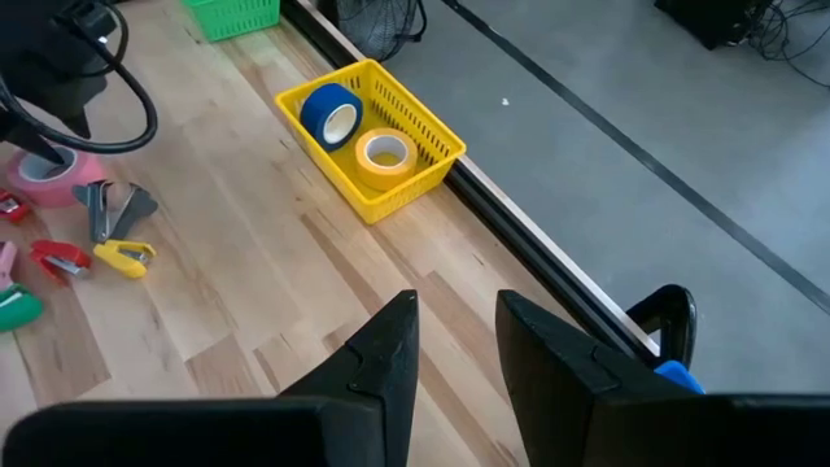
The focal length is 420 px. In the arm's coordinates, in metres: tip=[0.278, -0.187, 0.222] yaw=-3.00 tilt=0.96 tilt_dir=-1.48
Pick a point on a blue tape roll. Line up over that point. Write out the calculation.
Blue tape roll: at (332, 105)
Where the gripper would land: (412, 442)
Offset right in the picture ≈ -0.083 m
Offset up in the picture ≈ 0.268 m
Picture right, in the arm's axes = (cos(yaw), sin(yaw)) = (cos(-3.00), sin(-3.00)) = (-0.990, -0.141)
Picture up, in the arm's axes = (-sin(yaw), cos(yaw)) = (0.141, -0.990)
Move = offset right × picture right + offset up × picture up = -0.083 × (-0.990, -0.141) + 0.268 × (0.141, -0.990) = (0.120, -0.254) m
Target = tip + move = (0.278, -0.187) + (0.120, -0.254) = (0.398, -0.441) m
Length of the move = √(0.120² + (-0.254)²) = 0.281 m
Lined up to begin with (within 0.02 m)? 0.281 ≥ 0.02, so no
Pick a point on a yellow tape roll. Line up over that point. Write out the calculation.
Yellow tape roll: at (384, 149)
Where the gripper would land: (412, 442)
Offset right in the picture ≈ -0.035 m
Offset up in the picture ≈ 0.266 m
Picture right, in the arm's axes = (cos(yaw), sin(yaw)) = (cos(-3.00), sin(-3.00)) = (-0.990, -0.141)
Picture up, in the arm's axes = (-sin(yaw), cos(yaw)) = (0.141, -0.990)
Move = offset right × picture right + offset up × picture up = -0.035 × (-0.990, -0.141) + 0.266 × (0.141, -0.990) = (0.072, -0.258) m
Target = tip + move = (0.278, -0.187) + (0.072, -0.258) = (0.350, -0.445) m
Length of the move = √(0.072² + (-0.258)²) = 0.268 m
Lined up to begin with (within 0.02 m)? 0.268 ≥ 0.02, so no
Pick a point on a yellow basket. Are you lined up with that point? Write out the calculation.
Yellow basket: at (396, 110)
Where the gripper would land: (412, 442)
Offset right in the picture ≈ -0.026 m
Offset up in the picture ≈ 0.302 m
Picture right, in the arm's axes = (cos(yaw), sin(yaw)) = (cos(-3.00), sin(-3.00)) = (-0.990, -0.141)
Picture up, in the arm's axes = (-sin(yaw), cos(yaw)) = (0.141, -0.990)
Move = offset right × picture right + offset up × picture up = -0.026 × (-0.990, -0.141) + 0.302 × (0.141, -0.990) = (0.068, -0.295) m
Target = tip + move = (0.278, -0.187) + (0.068, -0.295) = (0.346, -0.482) m
Length of the move = √(0.068² + (-0.295)²) = 0.303 m
Lined up (within 0.02 m)? 0.303 ≥ 0.02, so no
